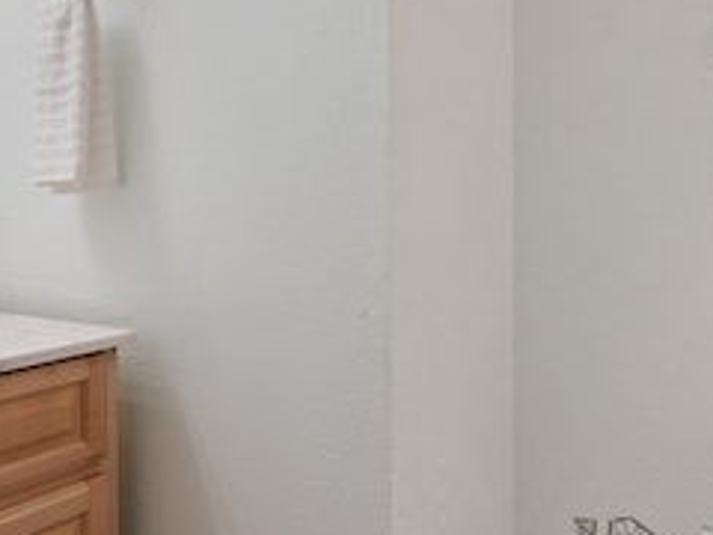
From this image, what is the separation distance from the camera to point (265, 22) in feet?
4.26

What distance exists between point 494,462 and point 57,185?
0.95 meters

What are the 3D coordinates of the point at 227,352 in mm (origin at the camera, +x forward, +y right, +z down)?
(1405, -223, 137)

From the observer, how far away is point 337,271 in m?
1.27

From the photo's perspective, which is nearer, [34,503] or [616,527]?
[34,503]

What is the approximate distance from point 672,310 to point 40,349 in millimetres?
1077

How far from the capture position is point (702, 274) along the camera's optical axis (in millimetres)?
1506

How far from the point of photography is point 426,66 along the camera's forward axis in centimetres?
130

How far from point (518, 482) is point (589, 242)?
491mm

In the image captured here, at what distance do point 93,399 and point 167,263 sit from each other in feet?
0.86

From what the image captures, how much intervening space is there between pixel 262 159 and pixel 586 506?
2.95 ft

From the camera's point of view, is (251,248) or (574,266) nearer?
(251,248)

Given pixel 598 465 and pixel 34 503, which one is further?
pixel 598 465

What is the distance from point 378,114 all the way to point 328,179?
5.2 inches

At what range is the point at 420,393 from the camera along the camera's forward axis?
1.33 meters

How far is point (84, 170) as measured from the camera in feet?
4.71

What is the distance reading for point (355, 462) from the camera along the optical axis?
4.24 feet

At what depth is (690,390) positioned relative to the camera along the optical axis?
153cm

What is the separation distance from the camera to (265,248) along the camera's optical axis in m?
1.34

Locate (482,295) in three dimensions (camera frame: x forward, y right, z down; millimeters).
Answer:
(1542, 221, 43)

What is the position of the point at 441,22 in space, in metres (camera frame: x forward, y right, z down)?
(1.34, 0.14, -0.41)
